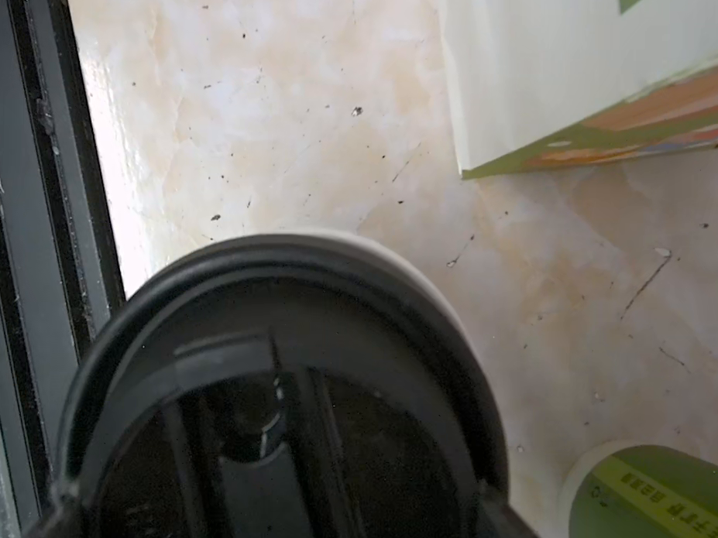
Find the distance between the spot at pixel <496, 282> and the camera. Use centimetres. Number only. 24.3
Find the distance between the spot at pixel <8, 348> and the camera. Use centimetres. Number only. 21.2
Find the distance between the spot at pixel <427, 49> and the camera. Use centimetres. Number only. 23.3
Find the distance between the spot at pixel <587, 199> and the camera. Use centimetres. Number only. 24.7
